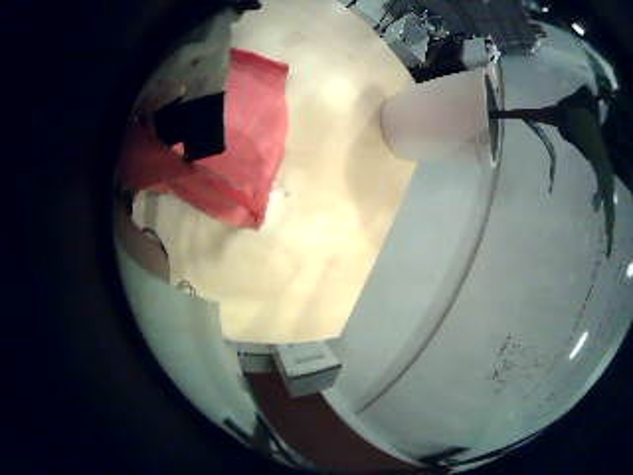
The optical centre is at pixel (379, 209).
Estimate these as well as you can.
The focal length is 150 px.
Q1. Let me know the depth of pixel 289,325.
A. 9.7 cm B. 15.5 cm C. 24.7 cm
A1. C.

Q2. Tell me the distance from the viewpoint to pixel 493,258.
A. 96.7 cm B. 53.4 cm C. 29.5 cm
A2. B.

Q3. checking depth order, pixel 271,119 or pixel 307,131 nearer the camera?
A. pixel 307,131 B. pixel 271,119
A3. B.

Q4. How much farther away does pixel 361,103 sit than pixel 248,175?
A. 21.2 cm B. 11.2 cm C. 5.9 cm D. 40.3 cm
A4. B.

